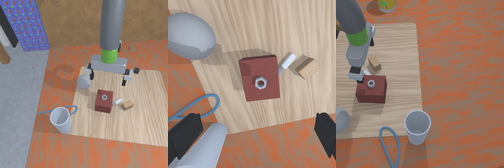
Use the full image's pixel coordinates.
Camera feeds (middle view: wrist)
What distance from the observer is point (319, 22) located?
0.652ft

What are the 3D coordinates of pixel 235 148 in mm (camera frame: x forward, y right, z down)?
(335, -44, 189)

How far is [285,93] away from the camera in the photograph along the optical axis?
10.16 inches

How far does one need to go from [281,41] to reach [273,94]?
0.113 metres

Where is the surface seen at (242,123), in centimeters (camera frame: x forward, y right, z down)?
(30.0, -2.2, 10.5)

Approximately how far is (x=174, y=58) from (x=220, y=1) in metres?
0.149

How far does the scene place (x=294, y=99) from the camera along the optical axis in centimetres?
26.0

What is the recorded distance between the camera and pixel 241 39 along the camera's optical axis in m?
0.231

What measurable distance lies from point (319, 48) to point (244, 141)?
0.315 meters

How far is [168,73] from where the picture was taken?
277 mm

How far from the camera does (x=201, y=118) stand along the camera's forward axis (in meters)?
0.310

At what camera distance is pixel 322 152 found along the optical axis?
12.23 inches

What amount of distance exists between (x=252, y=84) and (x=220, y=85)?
98 mm

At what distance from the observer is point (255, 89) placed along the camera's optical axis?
0.206m
